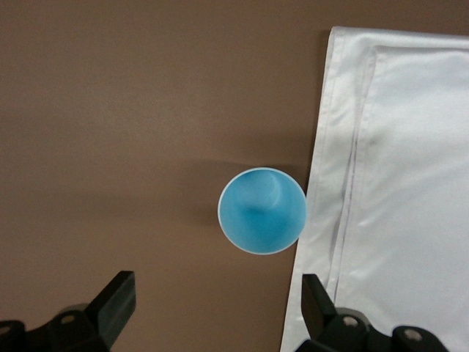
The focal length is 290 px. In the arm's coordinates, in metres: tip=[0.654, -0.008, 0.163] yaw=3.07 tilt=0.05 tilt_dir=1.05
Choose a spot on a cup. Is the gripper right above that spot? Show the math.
Cup: pixel (261, 211)
Going straight down, the gripper lands at: (227, 235)
Error right in the picture ~ 0.035 m
Error up in the picture ~ 0.004 m
Picture right, in the arm's axes = (cos(yaw), sin(yaw)) = (cos(3.07), sin(3.07)) = (-0.997, 0.072)
Picture up, in the arm's axes = (-sin(yaw), cos(yaw)) = (-0.072, -0.997)
Move = error right * picture right + error up * picture up = 0.035 * (-0.997, 0.072) + 0.004 * (-0.072, -0.997) = (-0.035, -0.001) m
Goal = tip + move = (0.654, -0.008) + (-0.035, -0.001) = (0.619, -0.009) m
Distance to move = sqrt((-0.035)**2 + (-0.001)**2) = 0.035 m
Lined up (within 0.02 m)? 0.035 >= 0.02, so no
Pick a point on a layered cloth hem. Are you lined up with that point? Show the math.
Layered cloth hem: pixel (334, 182)
Going straight down, the gripper lands at: (227, 235)
Error right in the picture ~ 0.116 m
Error up in the picture ~ 0.035 m
Picture right, in the arm's axes = (cos(yaw), sin(yaw)) = (cos(3.07), sin(3.07)) = (-0.997, 0.072)
Picture up, in the arm's axes = (-sin(yaw), cos(yaw)) = (-0.072, -0.997)
Move = error right * picture right + error up * picture up = 0.116 * (-0.997, 0.072) + 0.035 * (-0.072, -0.997) = (-0.118, -0.027) m
Goal = tip + move = (0.654, -0.008) + (-0.118, -0.027) = (0.536, -0.035) m
Distance to move = sqrt((-0.118)**2 + (-0.027)**2) = 0.121 m
Lined up (within 0.02 m)? 0.121 >= 0.02, so no
